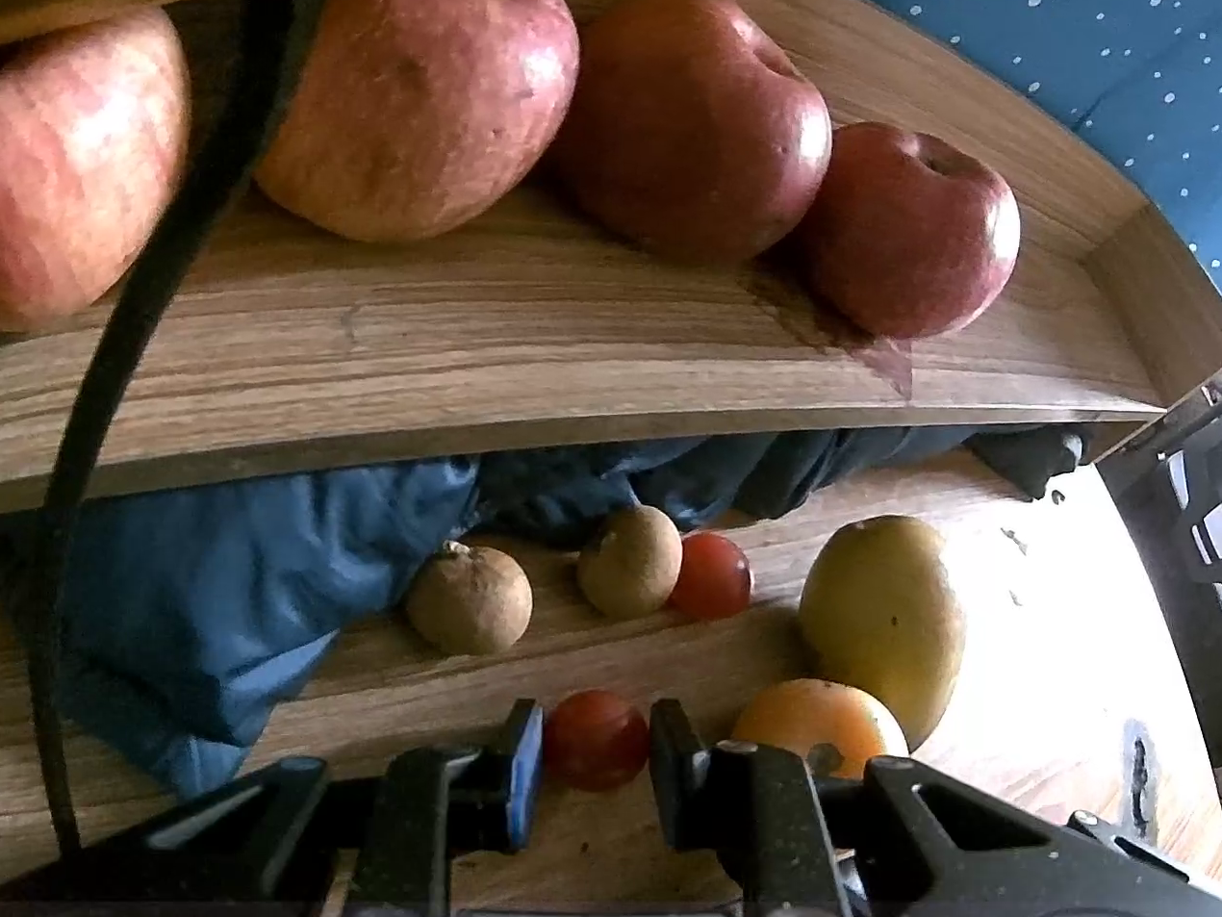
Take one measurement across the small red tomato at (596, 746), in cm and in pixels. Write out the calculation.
Actual size ~ 2.3 cm
Edge pixels: (596, 690), (596, 792)
Size in pixels = 792 - 690 = 102 px
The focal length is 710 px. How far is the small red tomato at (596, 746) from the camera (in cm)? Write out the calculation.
Depth = focal length * actual size / size in pixels = 710 * 2.3 / 102 = 16.0 cm
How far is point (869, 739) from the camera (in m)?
0.163
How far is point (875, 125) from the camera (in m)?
0.161
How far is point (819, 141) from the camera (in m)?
0.138
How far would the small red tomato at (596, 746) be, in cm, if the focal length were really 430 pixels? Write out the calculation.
Depth = focal length * actual size / size in pixels = 430 * 2.3 / 102 = 9.7 cm
